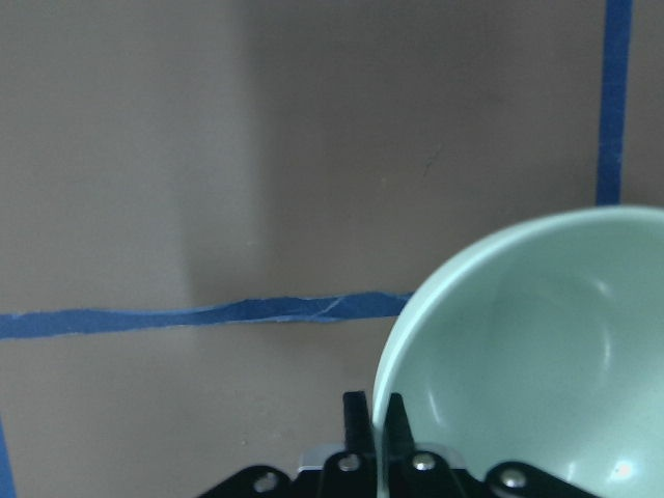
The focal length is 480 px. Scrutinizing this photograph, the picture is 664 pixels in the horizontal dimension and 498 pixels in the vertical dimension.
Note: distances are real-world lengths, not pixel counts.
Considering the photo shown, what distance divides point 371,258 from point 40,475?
154 mm

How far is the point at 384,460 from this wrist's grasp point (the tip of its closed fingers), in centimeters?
3.2

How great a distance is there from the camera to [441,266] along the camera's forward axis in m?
0.18

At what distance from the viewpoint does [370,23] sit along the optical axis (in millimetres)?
164

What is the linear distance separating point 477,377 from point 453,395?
1.2cm

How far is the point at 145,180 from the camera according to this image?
0.552 feet

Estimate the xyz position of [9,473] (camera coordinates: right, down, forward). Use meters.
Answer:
(-0.126, 0.086, 0.185)

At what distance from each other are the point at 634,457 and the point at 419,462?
11.4 cm

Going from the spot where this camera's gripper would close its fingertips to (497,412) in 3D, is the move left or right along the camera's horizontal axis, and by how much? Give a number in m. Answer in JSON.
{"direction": "right", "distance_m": 0.050}

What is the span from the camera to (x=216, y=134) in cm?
16.7

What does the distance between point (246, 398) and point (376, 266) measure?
7.2 centimetres

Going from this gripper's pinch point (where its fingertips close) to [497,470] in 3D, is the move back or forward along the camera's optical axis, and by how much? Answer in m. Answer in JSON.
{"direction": "back", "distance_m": 0.052}

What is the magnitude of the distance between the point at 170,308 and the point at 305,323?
50 mm

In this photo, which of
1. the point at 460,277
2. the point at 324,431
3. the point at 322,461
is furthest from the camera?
the point at 324,431

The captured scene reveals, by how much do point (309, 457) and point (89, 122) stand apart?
0.13 m

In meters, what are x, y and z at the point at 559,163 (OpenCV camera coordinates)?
(0.084, -0.033, 0.180)

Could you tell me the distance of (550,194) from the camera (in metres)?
0.18

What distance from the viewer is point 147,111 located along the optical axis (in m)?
0.16

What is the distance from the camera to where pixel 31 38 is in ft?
0.51

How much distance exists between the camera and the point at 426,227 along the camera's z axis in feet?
0.59

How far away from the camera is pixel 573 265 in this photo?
0.547 feet

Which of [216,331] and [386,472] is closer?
[386,472]

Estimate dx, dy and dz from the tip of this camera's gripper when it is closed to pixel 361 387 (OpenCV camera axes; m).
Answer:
(-0.002, -0.004, 0.029)

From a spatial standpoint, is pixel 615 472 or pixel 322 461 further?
pixel 615 472

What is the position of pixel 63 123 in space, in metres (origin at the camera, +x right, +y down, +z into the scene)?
(-0.092, -0.043, 0.162)

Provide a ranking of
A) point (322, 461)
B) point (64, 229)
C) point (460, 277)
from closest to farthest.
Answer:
point (322, 461) < point (460, 277) < point (64, 229)

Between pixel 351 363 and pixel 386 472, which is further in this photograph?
pixel 351 363
